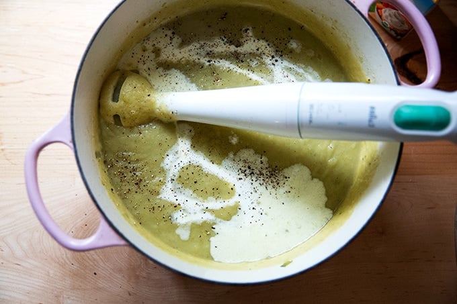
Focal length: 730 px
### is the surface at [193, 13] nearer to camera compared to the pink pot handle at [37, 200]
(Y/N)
N

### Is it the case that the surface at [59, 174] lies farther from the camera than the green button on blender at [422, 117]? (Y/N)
Y

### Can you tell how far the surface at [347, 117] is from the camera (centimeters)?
~55.1cm

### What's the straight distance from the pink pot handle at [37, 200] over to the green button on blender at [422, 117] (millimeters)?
~302mm

